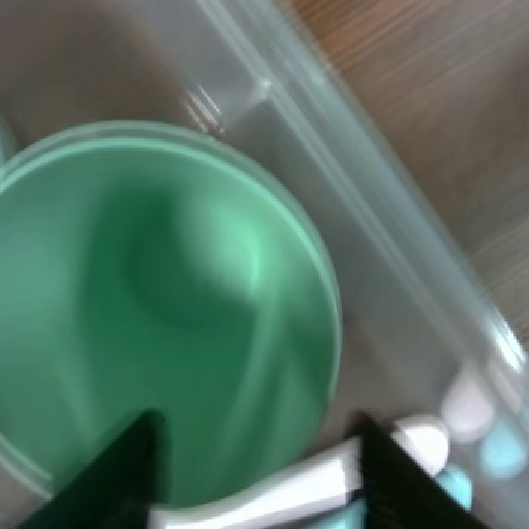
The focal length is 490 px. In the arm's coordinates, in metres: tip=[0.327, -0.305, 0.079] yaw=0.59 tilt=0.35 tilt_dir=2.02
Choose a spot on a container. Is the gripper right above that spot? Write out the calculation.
Container: pixel (248, 89)
Spot straight below the gripper: (245, 326)
Error right in the image ≈ 0.000 m
Error up in the image ≈ 0.086 m
Image right, in the arm's axes = (cos(yaw), sin(yaw)) = (cos(0.59), sin(0.59)) = (0.831, 0.556)
Image up, in the arm's axes = (-sin(yaw), cos(yaw)) = (-0.556, 0.831)
Move = error right × image right + error up × image up = 0.000 × (0.831, 0.556) + 0.086 × (-0.556, 0.831) = (-0.048, 0.071) m
New position = tip + move = (0.327, -0.305) + (-0.048, 0.071) = (0.279, -0.234) m
Length of the move = √((-0.048)² + 0.071²) = 0.086 m
Lined up (within 0.02 m)? 0.086 ≥ 0.02, so no
